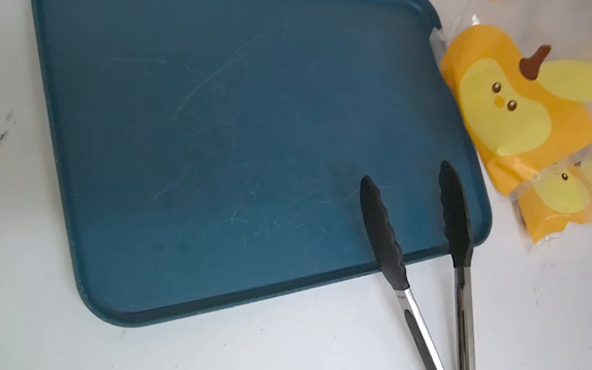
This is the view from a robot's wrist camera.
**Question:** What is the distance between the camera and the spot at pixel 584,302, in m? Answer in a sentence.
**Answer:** The camera is separated from the spot at pixel 584,302 by 0.450 metres.

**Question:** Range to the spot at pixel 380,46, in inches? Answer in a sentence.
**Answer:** From the viewpoint of this photo, the spot at pixel 380,46 is 17.4 inches away.

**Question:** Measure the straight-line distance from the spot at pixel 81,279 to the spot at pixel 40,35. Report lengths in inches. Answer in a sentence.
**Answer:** The spot at pixel 81,279 and the spot at pixel 40,35 sit about 6.5 inches from each other.

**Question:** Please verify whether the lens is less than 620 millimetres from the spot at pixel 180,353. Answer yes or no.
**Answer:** yes

